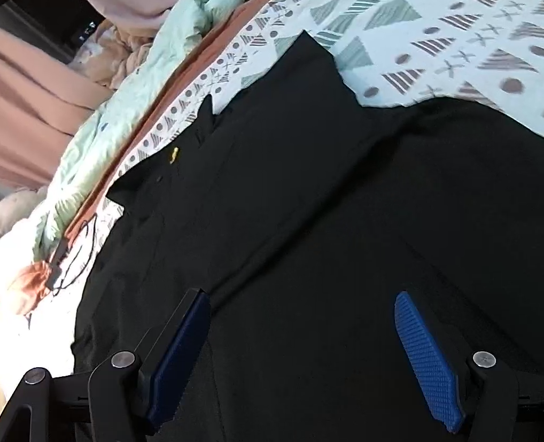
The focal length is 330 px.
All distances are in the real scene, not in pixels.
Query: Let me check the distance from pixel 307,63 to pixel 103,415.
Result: 36.6 centimetres
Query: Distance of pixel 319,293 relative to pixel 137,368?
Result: 12.9 centimetres
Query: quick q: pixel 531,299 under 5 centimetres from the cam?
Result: no
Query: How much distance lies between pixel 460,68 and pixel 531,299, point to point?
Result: 18.5 centimetres
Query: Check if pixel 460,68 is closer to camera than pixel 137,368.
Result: no
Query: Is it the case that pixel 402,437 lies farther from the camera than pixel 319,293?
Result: no
